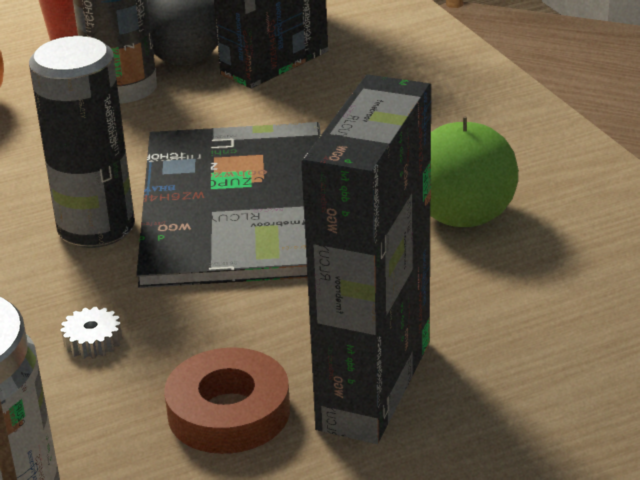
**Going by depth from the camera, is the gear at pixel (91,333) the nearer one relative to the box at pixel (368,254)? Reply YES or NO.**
NO

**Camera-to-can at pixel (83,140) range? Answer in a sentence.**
The can at pixel (83,140) appears at a camera distance of 916 millimetres.

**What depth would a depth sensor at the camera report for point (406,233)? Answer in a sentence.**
The depth of point (406,233) is 775 millimetres.

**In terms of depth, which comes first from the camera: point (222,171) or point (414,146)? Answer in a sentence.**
Between point (222,171) and point (414,146), the one that comes first in depth is point (414,146).

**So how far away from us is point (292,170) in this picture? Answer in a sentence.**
Point (292,170) lies at roughly 1021 millimetres from the camera.

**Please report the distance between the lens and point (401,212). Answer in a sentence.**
Judging by eye, point (401,212) is 758 millimetres from the camera.

